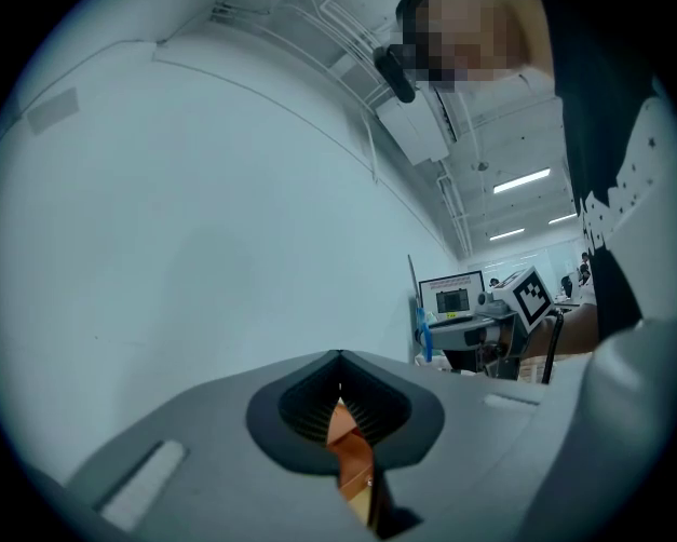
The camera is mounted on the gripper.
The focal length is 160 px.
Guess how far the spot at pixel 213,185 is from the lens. 386 mm
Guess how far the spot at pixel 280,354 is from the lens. 442 mm
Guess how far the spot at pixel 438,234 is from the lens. 2742 mm
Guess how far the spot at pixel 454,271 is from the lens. 3370 mm
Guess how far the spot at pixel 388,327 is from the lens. 870 mm
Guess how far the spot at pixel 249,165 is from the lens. 482 mm
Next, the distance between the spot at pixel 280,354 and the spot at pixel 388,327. 627 mm
